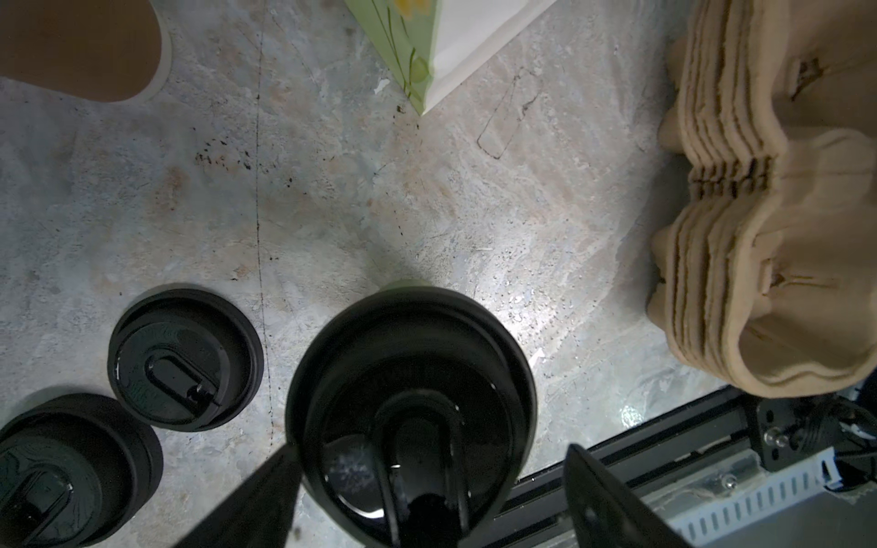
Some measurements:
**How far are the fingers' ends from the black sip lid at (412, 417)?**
Estimated at 1.4 cm.

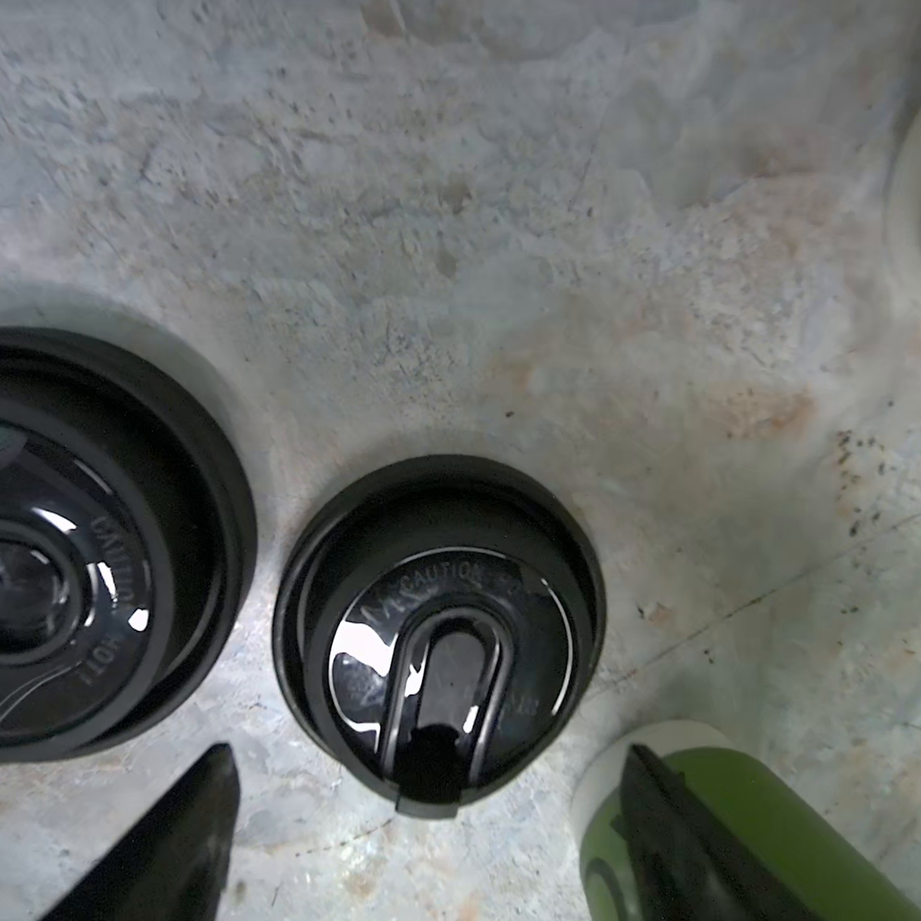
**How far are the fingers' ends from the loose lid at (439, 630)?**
Estimated at 3.2 cm.

